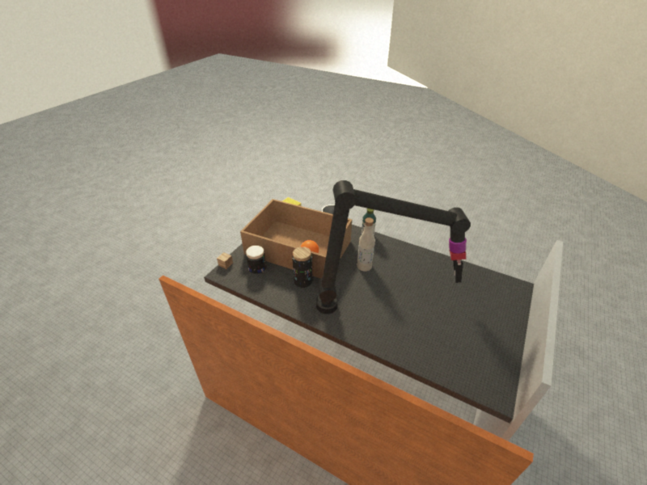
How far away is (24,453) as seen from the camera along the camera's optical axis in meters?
1.570

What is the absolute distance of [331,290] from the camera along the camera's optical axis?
1.241m

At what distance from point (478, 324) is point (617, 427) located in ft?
3.402

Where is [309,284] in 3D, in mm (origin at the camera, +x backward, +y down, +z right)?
(-1403, 158, -54)

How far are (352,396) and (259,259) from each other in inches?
24.12

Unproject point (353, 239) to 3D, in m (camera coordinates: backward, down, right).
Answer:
(-1.632, -0.012, 0.134)

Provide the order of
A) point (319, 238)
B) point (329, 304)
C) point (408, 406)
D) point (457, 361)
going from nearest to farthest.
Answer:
point (408, 406) < point (457, 361) < point (329, 304) < point (319, 238)

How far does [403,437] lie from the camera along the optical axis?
1.051 m

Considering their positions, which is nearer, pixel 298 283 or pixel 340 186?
pixel 340 186

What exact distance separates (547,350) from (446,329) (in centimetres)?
34.7

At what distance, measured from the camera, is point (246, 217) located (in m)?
2.873

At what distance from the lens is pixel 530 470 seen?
153.5 cm

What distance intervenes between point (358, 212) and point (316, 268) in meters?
1.584

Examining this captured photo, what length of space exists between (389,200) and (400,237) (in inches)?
66.15

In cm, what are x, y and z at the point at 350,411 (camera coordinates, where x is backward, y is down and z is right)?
(-111.9, 51.2, 8.2)

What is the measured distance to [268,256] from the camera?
4.923ft

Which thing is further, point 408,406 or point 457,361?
point 457,361

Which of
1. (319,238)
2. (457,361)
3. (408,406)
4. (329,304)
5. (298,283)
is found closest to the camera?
(408,406)

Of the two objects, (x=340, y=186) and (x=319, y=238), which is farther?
(x=319, y=238)

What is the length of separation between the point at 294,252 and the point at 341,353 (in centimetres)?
85.2

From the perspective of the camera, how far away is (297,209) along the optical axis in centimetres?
162.8

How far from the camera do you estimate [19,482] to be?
1.488 metres

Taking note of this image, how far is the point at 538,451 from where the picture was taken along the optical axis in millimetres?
1590
